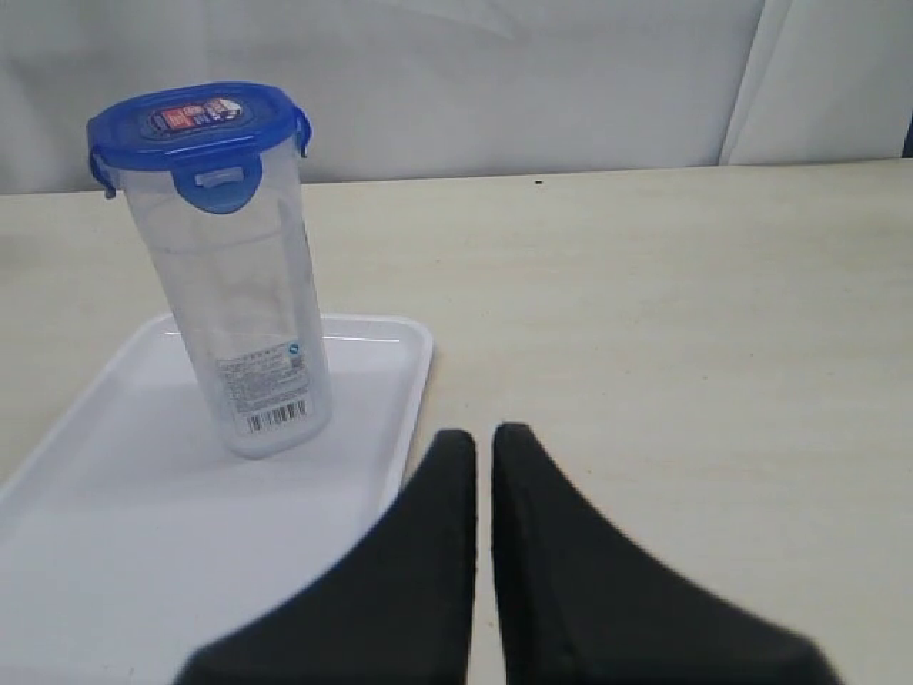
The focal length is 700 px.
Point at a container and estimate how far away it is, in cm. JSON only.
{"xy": [243, 316], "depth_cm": 33.0}
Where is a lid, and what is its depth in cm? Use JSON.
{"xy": [196, 129], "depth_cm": 29.0}
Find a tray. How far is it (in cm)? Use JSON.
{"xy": [127, 514], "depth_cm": 35.4}
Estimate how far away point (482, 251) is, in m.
0.573
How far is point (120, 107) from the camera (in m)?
0.314
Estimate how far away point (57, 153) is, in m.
0.689
